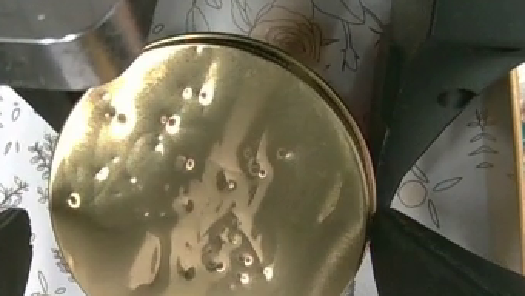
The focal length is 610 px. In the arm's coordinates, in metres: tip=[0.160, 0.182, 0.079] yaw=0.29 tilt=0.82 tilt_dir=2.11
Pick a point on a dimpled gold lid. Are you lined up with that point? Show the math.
Dimpled gold lid: at (213, 193)
Where the gripper would land if lowered straight down: (199, 223)
Error right in the image ≈ 0.003 m
Error up in the image ≈ 0.007 m
Image right, in the arm's axes = (cos(yaw), sin(yaw)) = (cos(0.29), sin(0.29)) = (0.958, 0.286)
Image up, in the arm's axes = (-sin(yaw), cos(yaw)) = (-0.286, 0.958)
Move = error right × image right + error up × image up = 0.003 × (0.958, 0.286) + 0.007 × (-0.286, 0.958) = (0.001, 0.008) m
Target = tip + move = (0.160, 0.182) + (0.001, 0.008) = (0.161, 0.190) m
Length of the move = √(0.001² + 0.008²) = 0.008 m
Lined up (within 0.02 m)? 0.008 < 0.02, so yes
